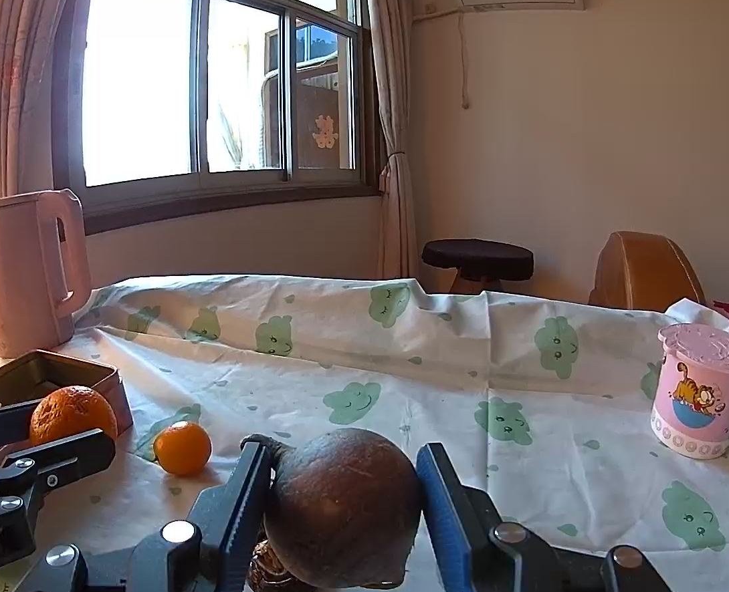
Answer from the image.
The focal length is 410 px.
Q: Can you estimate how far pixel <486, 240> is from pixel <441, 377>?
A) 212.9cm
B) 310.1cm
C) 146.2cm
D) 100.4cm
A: A)
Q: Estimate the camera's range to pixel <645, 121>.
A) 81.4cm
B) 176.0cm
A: B)
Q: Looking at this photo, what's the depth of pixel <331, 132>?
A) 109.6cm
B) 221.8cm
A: B)
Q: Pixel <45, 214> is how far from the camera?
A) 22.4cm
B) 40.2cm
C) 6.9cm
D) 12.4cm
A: B)
